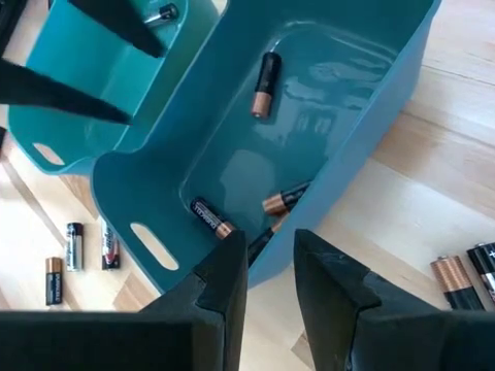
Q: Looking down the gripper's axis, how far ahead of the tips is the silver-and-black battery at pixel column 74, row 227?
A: 21.3 cm.
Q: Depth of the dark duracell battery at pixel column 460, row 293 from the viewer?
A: 16.5 cm.
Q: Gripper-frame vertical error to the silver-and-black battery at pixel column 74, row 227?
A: Down: 10.3 cm.
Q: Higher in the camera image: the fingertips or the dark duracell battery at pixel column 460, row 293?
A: The fingertips.
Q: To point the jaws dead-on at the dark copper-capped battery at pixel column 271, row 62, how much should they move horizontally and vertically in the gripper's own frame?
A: Right: 1.7 cm, up: 5.6 cm.
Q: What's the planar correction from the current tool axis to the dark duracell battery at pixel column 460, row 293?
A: Right: 10.2 cm, down: 5.1 cm.
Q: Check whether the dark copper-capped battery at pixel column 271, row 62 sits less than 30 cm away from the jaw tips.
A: Yes.
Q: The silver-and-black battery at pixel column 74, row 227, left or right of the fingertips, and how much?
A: Left: 17.5 cm.
